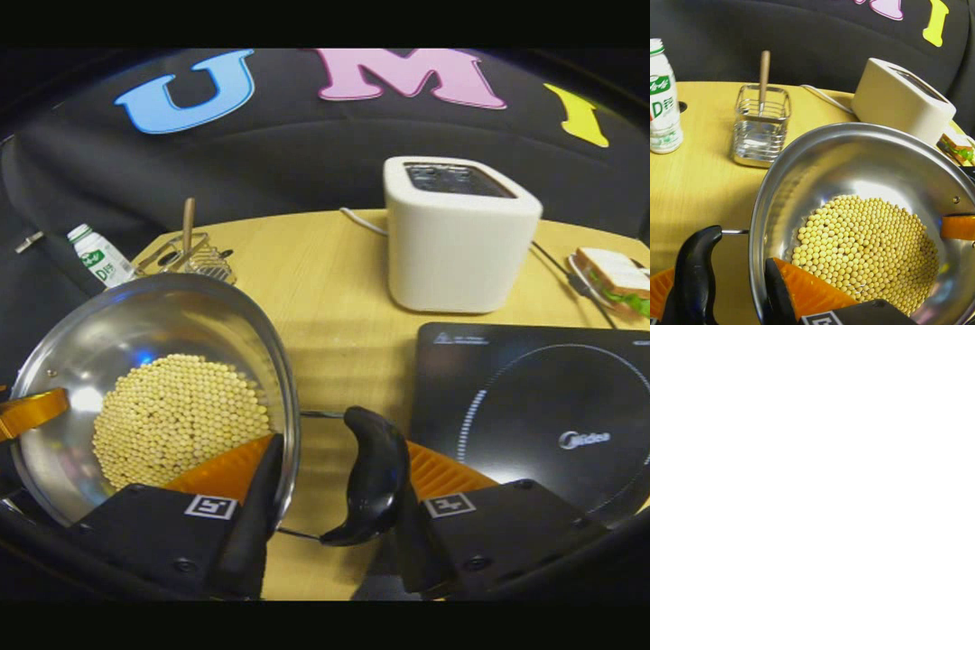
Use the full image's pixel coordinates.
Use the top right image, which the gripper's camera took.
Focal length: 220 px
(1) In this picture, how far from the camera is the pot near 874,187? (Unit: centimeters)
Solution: The depth is 26.8 centimeters.
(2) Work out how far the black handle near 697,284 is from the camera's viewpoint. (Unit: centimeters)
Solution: Around 8.6 centimeters.
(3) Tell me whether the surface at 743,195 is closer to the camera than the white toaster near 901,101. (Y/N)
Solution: Y.
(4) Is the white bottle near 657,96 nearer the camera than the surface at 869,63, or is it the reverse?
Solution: It's the white bottle near 657,96.
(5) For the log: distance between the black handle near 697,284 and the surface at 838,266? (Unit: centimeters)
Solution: Around 13.7 centimeters.
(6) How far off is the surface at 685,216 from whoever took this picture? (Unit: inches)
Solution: Maybe 9.1 inches.
